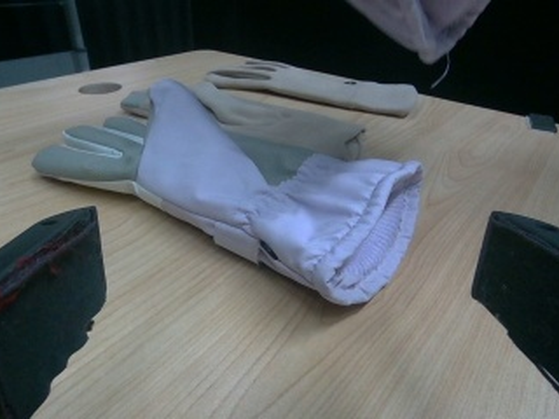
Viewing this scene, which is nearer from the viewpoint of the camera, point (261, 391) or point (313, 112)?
point (261, 391)

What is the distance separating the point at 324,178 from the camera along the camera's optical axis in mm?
201

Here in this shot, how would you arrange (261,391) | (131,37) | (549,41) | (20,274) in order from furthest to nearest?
(131,37) → (549,41) → (261,391) → (20,274)

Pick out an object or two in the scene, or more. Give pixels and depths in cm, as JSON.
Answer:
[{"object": "tan glove", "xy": [315, 84], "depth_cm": 43.8}]

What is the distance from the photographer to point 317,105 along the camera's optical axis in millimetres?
415

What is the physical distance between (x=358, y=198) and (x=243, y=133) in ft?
0.512

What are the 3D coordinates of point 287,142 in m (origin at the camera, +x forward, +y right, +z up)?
(0.308, 0.006, 0.054)

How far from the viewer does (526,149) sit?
0.342 meters

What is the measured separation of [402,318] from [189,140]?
14.7 centimetres

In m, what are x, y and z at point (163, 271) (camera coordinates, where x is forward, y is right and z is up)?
(0.187, -0.059, -0.031)

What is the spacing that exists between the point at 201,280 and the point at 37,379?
120 mm

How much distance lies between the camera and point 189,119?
0.231 meters

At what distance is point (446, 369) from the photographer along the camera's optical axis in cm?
15.3

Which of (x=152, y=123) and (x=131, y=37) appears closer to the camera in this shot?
(x=152, y=123)

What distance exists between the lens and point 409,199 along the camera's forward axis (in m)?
0.208

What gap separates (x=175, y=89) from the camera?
0.804ft

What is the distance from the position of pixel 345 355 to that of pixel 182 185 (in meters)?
0.115

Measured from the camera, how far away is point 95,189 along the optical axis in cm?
24.8
